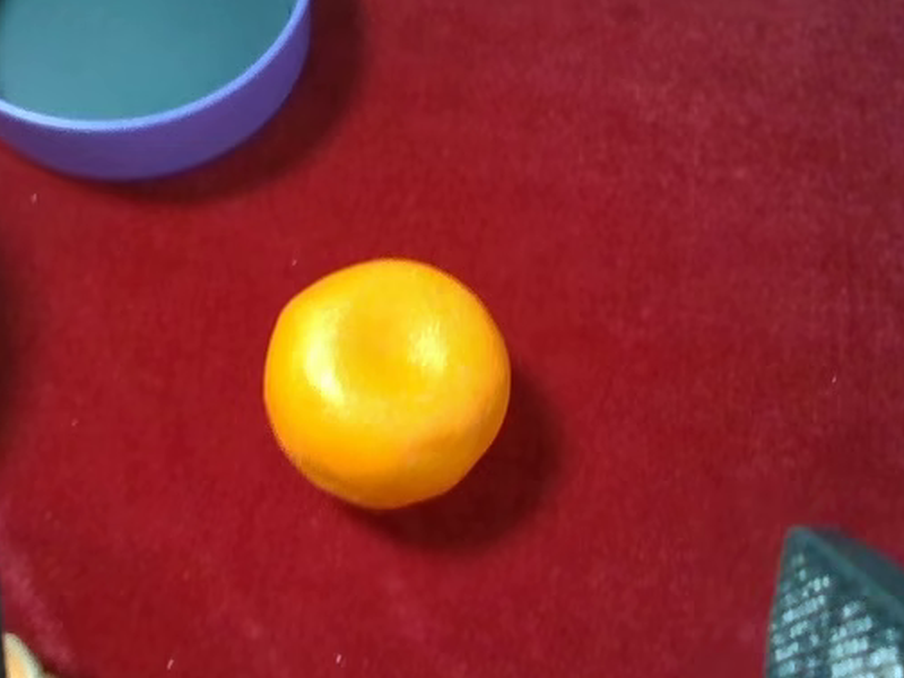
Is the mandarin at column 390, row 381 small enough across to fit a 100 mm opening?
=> yes
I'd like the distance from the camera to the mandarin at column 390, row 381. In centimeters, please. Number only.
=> 30.5
